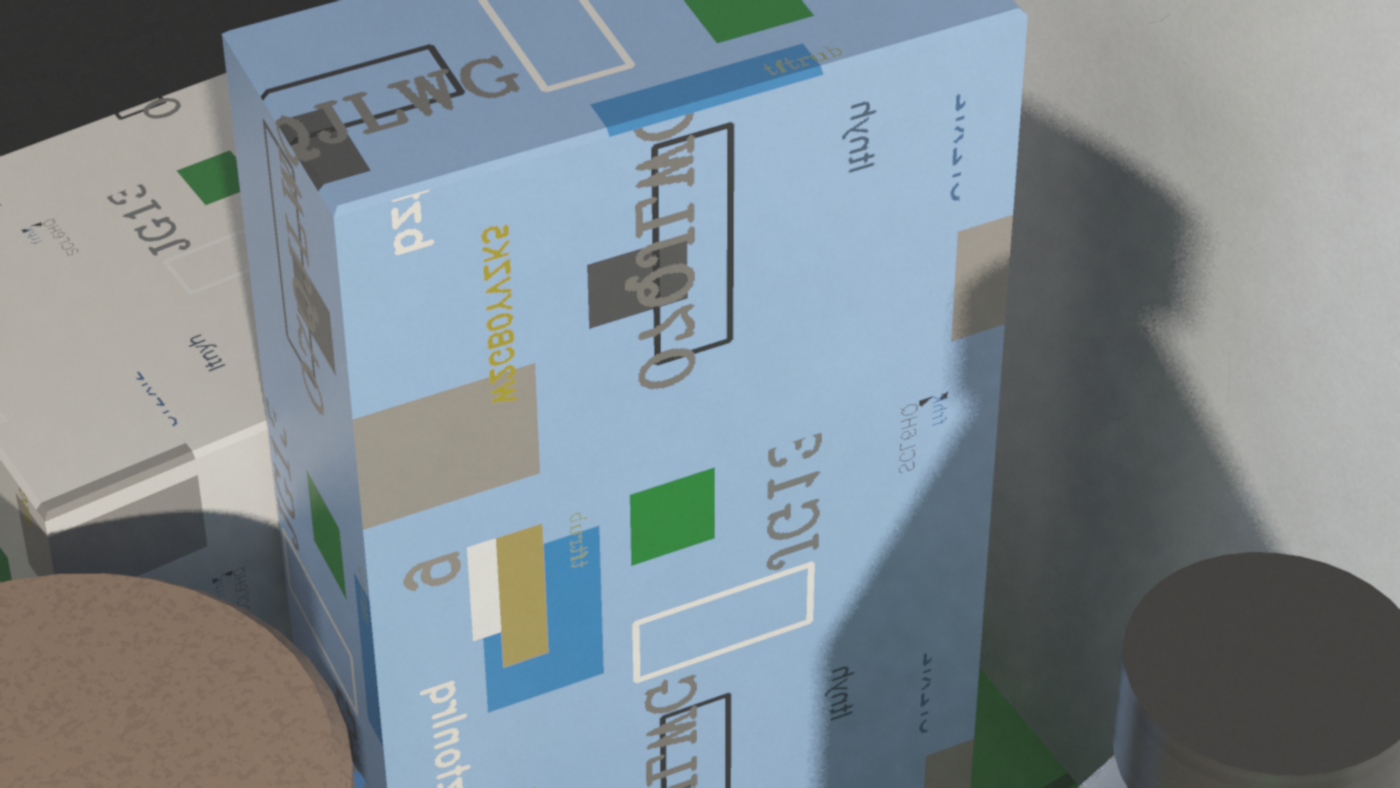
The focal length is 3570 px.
**Question:** The spot at [1006, 333] is less than 120 centimetres from camera, true? Yes or no?
**Answer:** Yes

**Question:** Report the depth value at the spot at [823, 629]. [cm] Reply in plain English.
**Answer:** 48.1 centimetres or so.

**Question:** Camera-to-spot at [1005, 484] range? [cm] Reply in plain English.
**Answer:** Maybe 55.4 centimetres.

**Question:** Please tell me the depth of the spot at [141, 586] as seen from the camera. [cm] Reply in plain English.
**Answer:** About 44.1 centimetres from the camera.

**Question:** what is distance of the spot at [223, 222] to the camera
[cm] Reply in plain English.
**Answer:** Roughly 49.7 centimetres.

